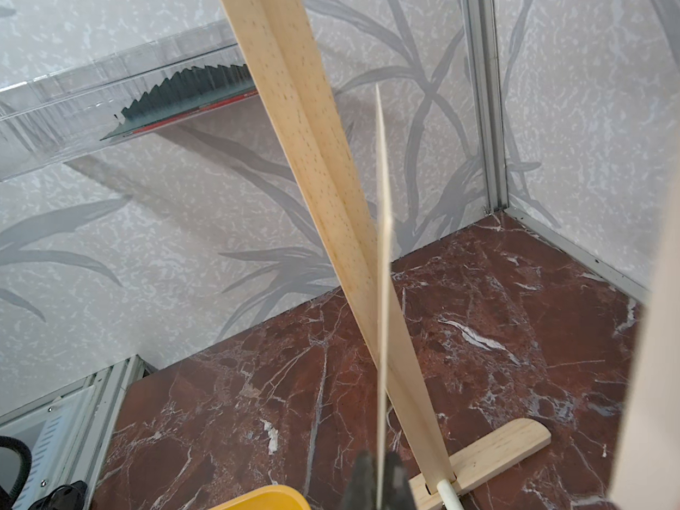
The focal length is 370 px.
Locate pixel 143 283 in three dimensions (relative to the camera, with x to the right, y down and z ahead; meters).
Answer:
(-0.321, 0.044, 0.642)

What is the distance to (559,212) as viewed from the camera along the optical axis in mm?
561

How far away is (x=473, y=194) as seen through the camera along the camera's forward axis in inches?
27.56

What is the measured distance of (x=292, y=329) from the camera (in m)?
0.60

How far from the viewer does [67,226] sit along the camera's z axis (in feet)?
1.90

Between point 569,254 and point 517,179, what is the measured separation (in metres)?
0.17

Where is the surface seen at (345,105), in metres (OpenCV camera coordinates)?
(0.011, -0.220, 0.581)

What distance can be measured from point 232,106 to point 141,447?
460 mm

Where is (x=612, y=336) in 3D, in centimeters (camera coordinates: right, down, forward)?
(31.7, 8.8, 39.6)

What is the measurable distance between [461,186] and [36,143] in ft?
2.02

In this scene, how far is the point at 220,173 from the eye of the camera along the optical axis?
1.934 ft

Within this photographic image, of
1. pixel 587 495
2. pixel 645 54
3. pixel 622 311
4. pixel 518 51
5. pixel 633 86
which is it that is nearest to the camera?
pixel 587 495

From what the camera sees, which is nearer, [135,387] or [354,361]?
[354,361]

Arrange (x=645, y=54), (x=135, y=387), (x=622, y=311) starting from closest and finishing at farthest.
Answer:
1. (x=645, y=54)
2. (x=622, y=311)
3. (x=135, y=387)

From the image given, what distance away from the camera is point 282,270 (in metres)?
0.69

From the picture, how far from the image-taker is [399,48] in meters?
0.56

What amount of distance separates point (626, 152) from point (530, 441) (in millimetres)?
329

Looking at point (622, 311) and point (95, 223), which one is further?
point (95, 223)

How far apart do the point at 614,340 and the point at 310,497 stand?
1.226 ft

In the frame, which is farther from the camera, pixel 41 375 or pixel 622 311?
pixel 41 375

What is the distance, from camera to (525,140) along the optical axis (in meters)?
0.57

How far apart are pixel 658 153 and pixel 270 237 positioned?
1.809 ft

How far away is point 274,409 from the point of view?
49.4cm
